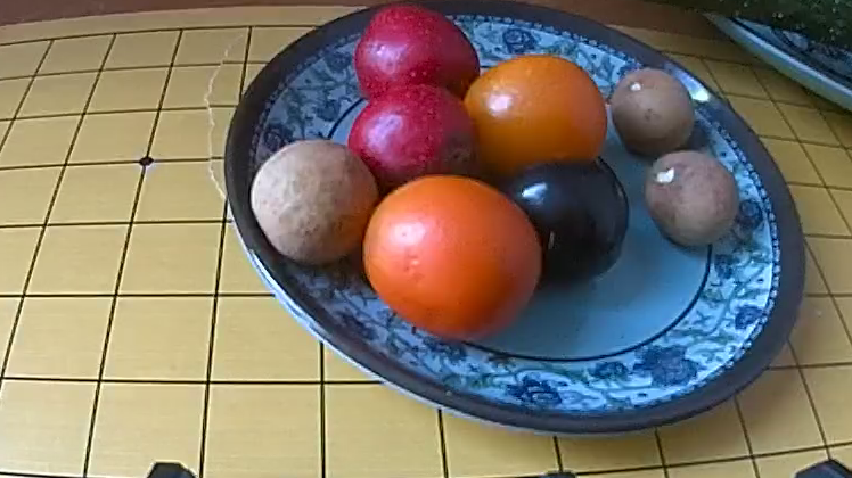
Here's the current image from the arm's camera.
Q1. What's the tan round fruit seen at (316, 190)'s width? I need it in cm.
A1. 2.5 cm

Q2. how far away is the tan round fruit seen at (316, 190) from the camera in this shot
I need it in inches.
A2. 5.3 in

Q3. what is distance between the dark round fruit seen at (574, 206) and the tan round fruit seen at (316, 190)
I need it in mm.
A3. 53 mm

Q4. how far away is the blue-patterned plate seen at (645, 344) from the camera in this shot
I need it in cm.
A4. 14.6 cm

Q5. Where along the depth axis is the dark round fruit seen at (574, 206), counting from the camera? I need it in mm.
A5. 139 mm

